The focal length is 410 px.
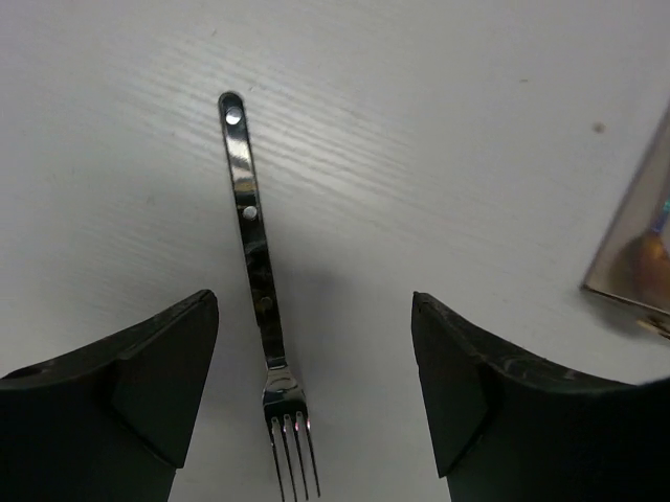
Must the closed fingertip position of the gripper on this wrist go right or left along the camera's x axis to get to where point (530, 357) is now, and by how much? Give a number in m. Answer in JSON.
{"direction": "right", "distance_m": 0.049}

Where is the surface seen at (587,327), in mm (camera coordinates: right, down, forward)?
(171, 48, 268)

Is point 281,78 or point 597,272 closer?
point 281,78

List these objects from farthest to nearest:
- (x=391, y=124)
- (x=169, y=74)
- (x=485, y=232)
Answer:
(x=485, y=232) > (x=391, y=124) > (x=169, y=74)

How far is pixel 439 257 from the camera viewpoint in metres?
0.240

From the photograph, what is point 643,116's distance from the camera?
25.1 centimetres

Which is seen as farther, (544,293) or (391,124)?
(544,293)

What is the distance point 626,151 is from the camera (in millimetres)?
253

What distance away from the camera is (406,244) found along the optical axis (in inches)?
9.26

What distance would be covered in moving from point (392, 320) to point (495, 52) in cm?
16.2

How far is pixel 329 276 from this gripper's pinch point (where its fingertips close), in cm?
8.0

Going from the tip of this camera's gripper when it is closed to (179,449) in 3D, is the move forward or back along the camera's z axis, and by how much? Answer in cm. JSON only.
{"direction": "back", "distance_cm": 3.5}

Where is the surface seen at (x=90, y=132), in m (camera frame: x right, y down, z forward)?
(-0.114, -0.059, 0.196)

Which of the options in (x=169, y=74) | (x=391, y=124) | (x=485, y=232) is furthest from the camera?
(x=485, y=232)

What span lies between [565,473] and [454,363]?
4.0 cm

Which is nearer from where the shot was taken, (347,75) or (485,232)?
(347,75)

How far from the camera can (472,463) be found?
86 millimetres

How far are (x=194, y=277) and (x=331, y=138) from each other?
4.06 inches

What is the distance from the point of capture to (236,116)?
201 millimetres

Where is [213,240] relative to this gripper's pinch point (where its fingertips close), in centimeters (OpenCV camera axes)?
(-5.4, -2.5, 6.5)

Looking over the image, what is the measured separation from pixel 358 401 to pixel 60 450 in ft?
0.648

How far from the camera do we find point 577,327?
266mm

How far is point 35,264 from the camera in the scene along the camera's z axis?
0.657 feet

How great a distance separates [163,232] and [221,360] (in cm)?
7.5

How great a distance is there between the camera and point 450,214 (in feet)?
0.779

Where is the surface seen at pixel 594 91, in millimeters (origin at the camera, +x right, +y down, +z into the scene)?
(160, -98, 243)

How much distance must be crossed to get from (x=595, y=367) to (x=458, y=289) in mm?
120
